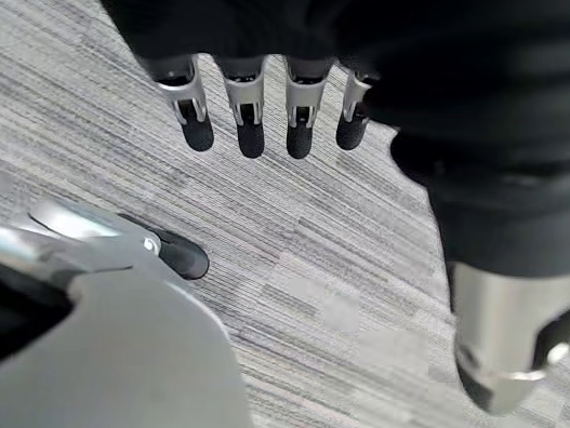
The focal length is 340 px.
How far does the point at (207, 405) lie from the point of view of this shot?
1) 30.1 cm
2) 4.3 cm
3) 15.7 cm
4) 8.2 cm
3
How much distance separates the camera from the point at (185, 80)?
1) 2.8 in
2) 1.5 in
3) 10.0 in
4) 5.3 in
4
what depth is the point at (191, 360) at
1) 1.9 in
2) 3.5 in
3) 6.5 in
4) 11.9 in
3
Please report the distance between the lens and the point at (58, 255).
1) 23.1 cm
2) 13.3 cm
2
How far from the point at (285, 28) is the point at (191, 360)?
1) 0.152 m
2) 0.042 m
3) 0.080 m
1
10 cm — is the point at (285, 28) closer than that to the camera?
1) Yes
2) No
1
